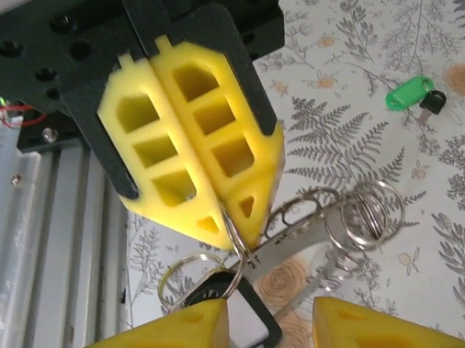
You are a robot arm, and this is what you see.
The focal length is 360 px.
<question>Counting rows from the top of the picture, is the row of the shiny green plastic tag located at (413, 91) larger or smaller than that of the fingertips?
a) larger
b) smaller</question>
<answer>b</answer>
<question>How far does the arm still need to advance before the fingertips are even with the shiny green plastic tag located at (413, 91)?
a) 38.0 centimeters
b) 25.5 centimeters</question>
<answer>b</answer>
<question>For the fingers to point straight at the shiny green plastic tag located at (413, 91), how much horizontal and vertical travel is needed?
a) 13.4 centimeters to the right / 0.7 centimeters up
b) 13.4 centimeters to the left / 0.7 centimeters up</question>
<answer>a</answer>
